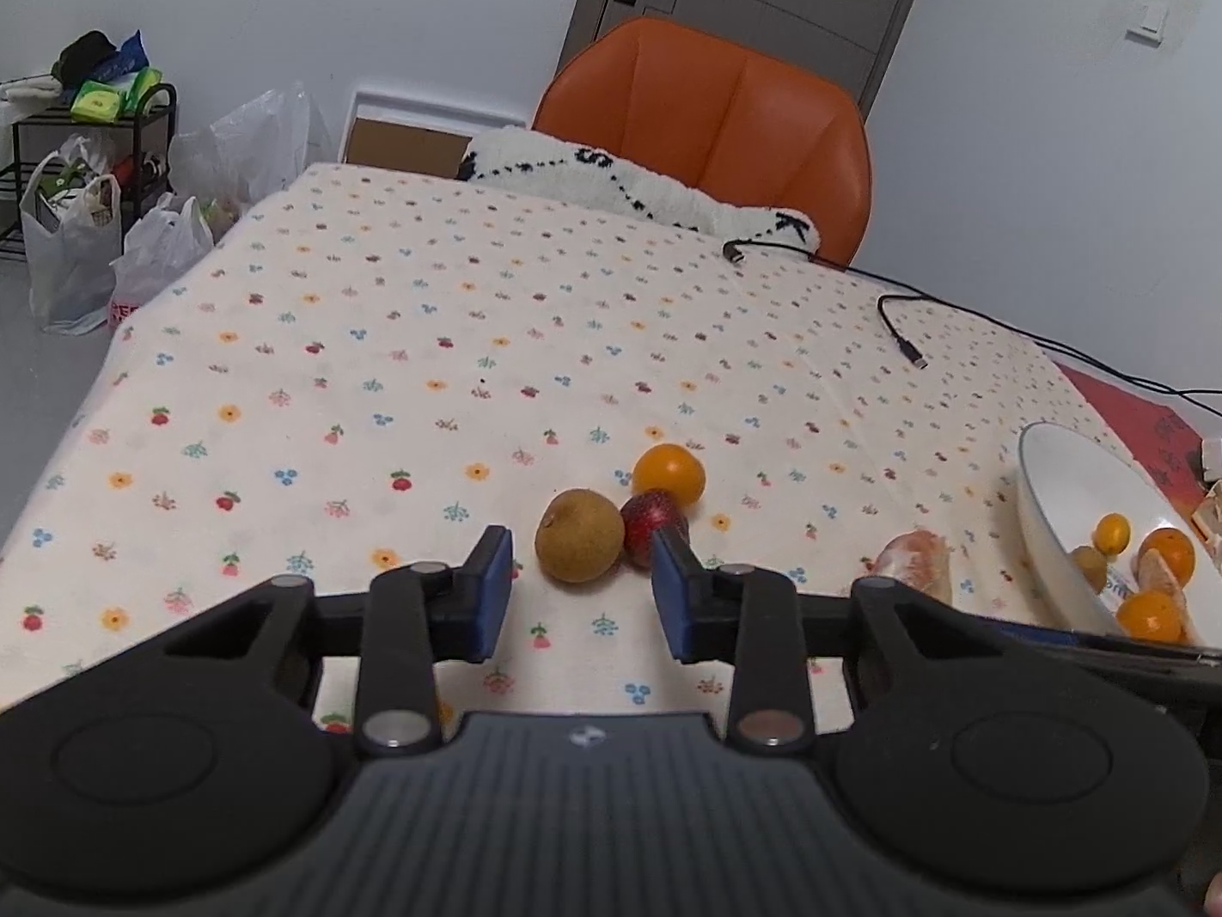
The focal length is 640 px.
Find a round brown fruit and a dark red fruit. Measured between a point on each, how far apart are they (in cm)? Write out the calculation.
Round brown fruit: at (579, 538), depth ≈ 17.9 cm
Dark red fruit: at (645, 511), depth ≈ 19.3 cm
Difference in the image plane ≈ 2.1 cm
Depth difference = 19.3 − 17.9 = 1.4 cm
Distance = √(difference in the image plane² + depth difference²) = √(2.1² + 1.4²) = 2.5 cm
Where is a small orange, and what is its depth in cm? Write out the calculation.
Position in the image: (669, 468)
Opposite edges: (637, 463), (705, 484)
Apparent size = √((705 − 637)² + (484 − 463)²) = 71 px
Actual size ≈ 2.5 cm
Distance = focal length × actual size ÷ apparent size = 640 × 2.5 ÷ 71 = 22.5 cm
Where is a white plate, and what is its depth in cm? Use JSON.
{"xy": [1071, 480], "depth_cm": 30.4}
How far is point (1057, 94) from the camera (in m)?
0.965
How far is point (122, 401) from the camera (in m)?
0.182
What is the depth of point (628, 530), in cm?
19.3
